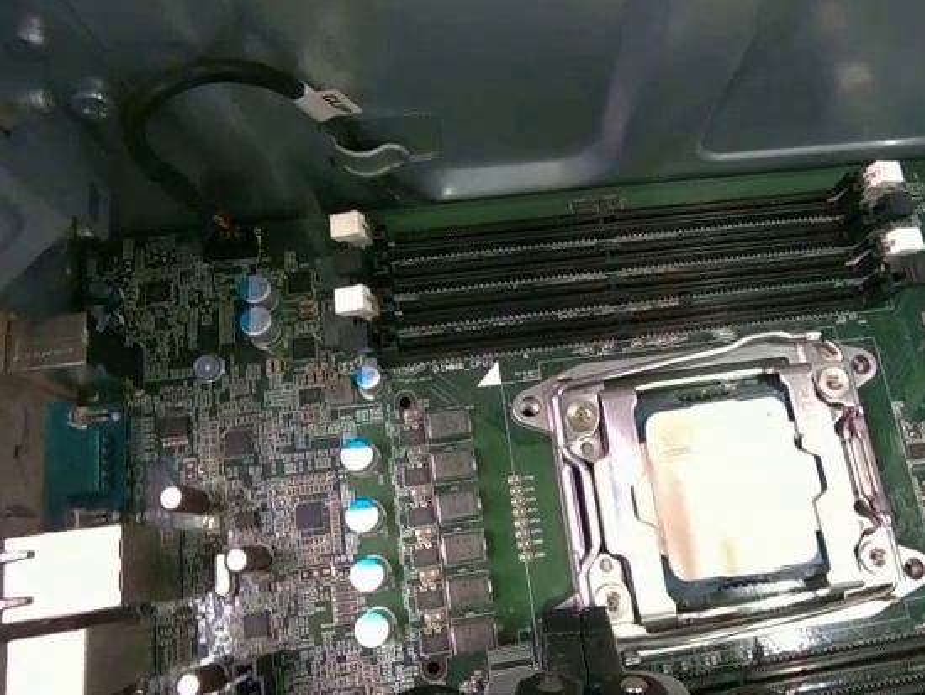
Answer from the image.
Q1. How broad is the silver cpu cover?
A1. About 8.3 centimetres.

Q2. Say the depth of the motherboard.
A2. Maybe 17.0 centimetres.

Q3. What depth would a depth sensor at the camera report for the silver cpu cover?
A3. It's about 16.6 centimetres away.

